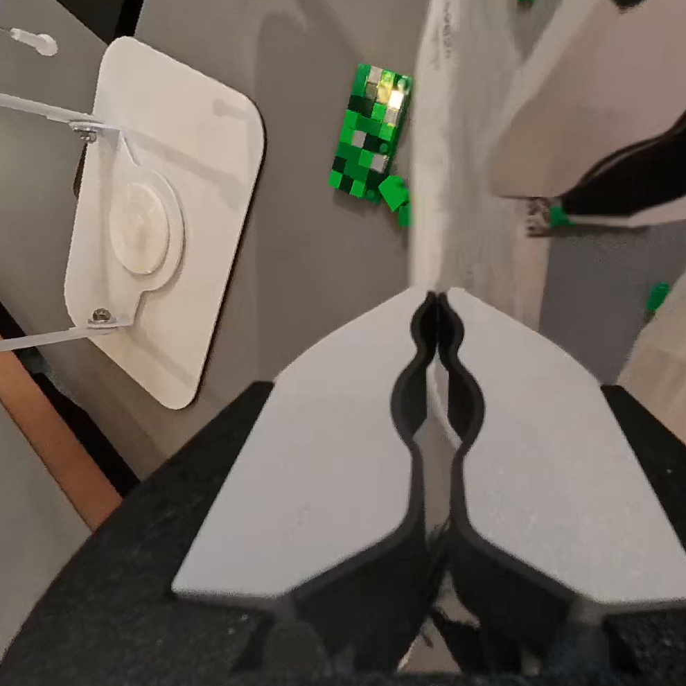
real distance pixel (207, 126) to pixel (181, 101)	29 millimeters.
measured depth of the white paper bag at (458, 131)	122 millimeters.
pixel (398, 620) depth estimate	312 millimeters.
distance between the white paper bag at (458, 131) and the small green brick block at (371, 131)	178 millimeters.
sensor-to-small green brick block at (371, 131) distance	289 millimeters.
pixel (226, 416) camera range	93 millimeters.
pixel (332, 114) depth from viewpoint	310 millimeters.
